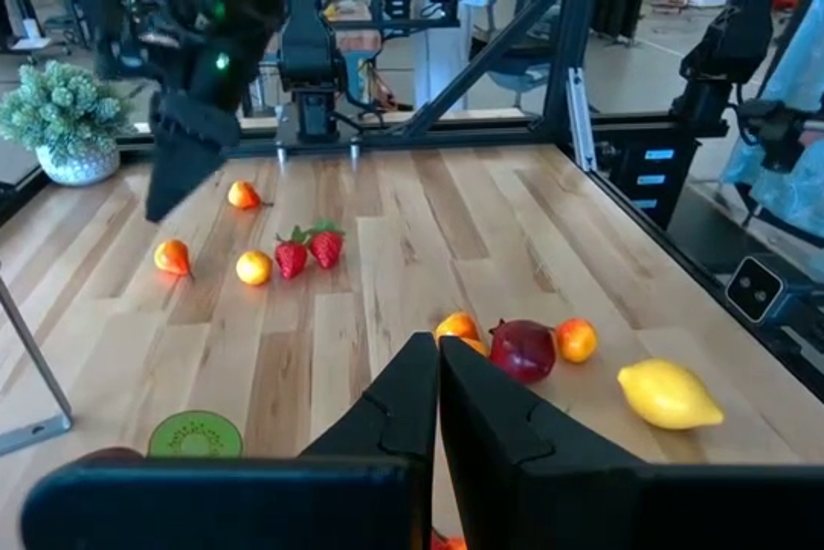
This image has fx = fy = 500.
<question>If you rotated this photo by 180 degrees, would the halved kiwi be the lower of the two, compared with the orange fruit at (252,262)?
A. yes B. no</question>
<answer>B</answer>
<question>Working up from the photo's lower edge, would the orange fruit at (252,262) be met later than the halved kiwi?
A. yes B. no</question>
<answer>A</answer>
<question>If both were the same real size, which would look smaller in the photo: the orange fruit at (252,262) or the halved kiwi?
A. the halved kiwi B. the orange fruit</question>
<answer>B</answer>
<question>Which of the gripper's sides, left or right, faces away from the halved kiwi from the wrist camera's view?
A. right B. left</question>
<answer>A</answer>
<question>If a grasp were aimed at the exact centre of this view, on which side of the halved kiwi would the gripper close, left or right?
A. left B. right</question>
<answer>B</answer>
